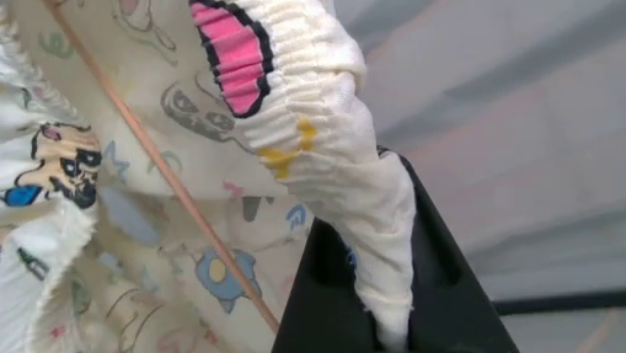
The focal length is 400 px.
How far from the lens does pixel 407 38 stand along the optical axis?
133.3cm

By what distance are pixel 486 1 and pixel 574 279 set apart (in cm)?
80.8

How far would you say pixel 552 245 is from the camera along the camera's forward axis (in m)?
1.056

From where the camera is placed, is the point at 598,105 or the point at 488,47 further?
the point at 488,47

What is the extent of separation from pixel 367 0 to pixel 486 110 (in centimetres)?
57.7

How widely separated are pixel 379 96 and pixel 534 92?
21.04 inches

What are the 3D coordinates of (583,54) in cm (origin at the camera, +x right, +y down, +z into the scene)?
(68.5, -30.8, 96.7)

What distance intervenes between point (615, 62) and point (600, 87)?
66 mm

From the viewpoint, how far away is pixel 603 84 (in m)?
0.945

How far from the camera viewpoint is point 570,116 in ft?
3.306

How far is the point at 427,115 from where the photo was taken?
1.300 meters

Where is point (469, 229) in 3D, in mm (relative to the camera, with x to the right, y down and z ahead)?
(497, 168, 1251)

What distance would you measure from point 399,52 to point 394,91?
13.5cm

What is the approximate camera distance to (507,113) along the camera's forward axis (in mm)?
1128

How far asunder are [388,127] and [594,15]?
660mm

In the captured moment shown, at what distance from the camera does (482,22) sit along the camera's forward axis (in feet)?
3.748

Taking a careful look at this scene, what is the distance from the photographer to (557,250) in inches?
41.26

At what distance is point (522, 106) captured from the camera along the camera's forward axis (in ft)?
3.589

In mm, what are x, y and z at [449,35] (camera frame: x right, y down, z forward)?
(427, -443, 1222)
